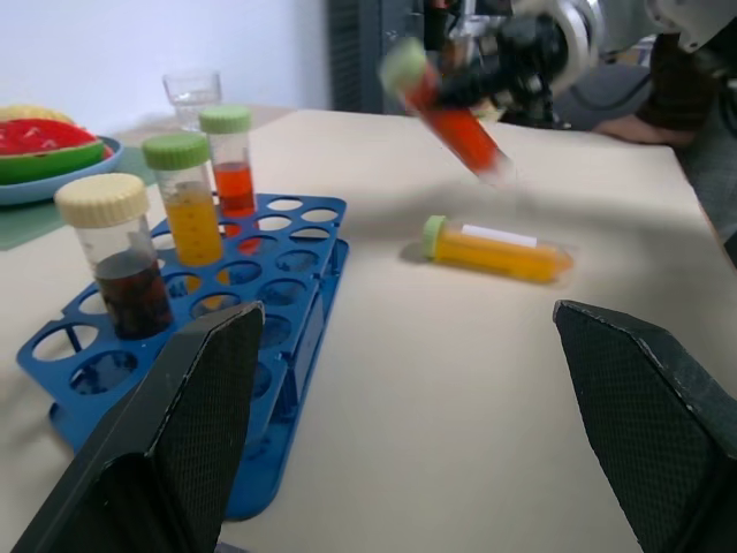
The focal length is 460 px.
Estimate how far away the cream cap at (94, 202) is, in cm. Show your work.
Physical size: about 3.5 cm
Edges: (59, 210), (145, 191)
Size in the image = sqrt((145 - 59)^2 + (210 - 191)^2) = 88 px
Depth = focal length * physical size / size in the image = 460 * 3.5 / 88 = 18.3 cm
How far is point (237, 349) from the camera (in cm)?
8.6
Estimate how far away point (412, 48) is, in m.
0.33
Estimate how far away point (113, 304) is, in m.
0.21
